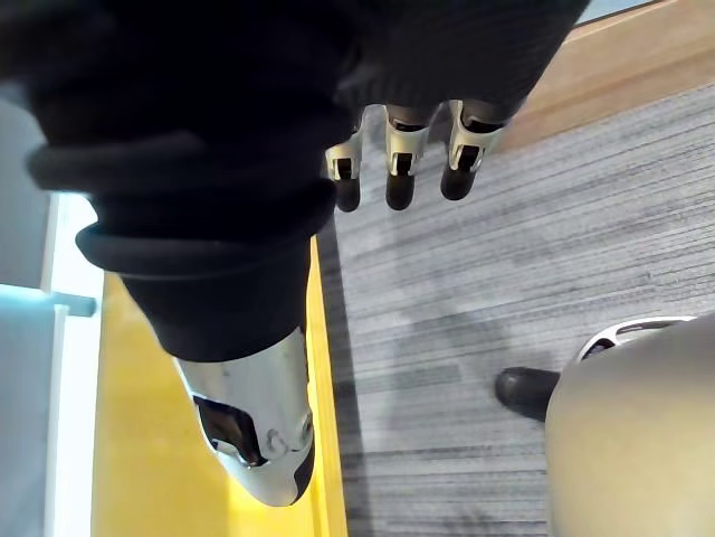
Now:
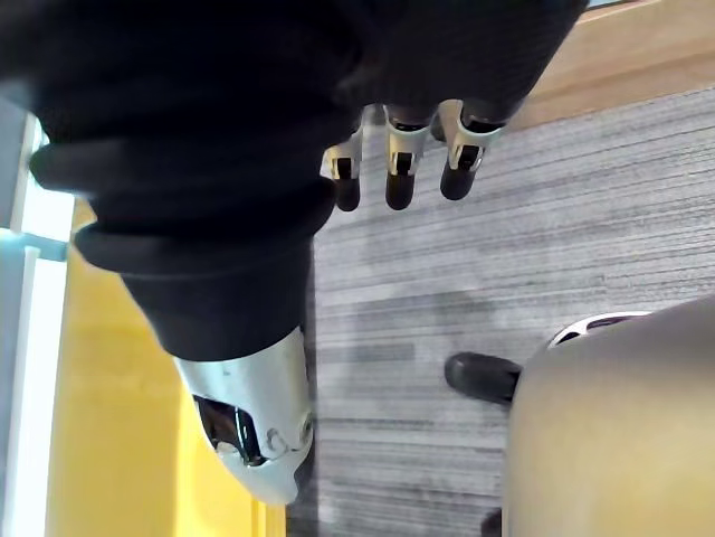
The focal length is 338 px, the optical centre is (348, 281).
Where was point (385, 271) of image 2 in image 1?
[418, 292]
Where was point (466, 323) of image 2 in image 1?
[511, 338]
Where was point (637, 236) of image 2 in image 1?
[676, 231]
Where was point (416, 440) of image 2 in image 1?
[474, 468]
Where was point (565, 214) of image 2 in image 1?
[598, 216]
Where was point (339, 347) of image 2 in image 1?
[378, 375]
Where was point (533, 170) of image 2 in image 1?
[557, 177]
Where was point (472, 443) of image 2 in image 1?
[536, 466]
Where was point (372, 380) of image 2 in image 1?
[418, 407]
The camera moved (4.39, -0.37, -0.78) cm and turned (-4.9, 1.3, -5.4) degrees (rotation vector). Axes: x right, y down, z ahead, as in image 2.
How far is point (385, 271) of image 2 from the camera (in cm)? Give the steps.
Same point in image 1: (418, 292)
Lens distortion: small
With the camera's turn undone = (418, 292) rotated by (4.9, -1.3, 5.4) degrees = (410, 269)
Disparity in x = 410 - 385 = 25 px
Pixels from centre = 410 - 348 = 62 px
Depth = (focal length * move right - pixels from centre * move ahead) / disparity = (338 * 4.39 - 62 * (-0.78)) / 25 = (1483.82 - (-48.36)) / 25 = 1532.18 / 25 = 61.3 cm
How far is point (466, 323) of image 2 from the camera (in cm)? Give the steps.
Same point in image 1: (511, 338)
Lens distortion: small
With the camera's turn undone = (511, 338) rotated by (4.9, -1.3, 5.4) degrees = (495, 323)
Disparity in x = 495 - 466 = 29 px
Pixels from centre = 495 - 348 = 147 px
Depth = (focal length * move right - pixels from centre * move ahead) / disparity = (338 * 4.39 - 147 * (-0.78)) / 29 = (1483.82 - (-114.66)) / 29 = 1598.48 / 29 = 55.1 cm
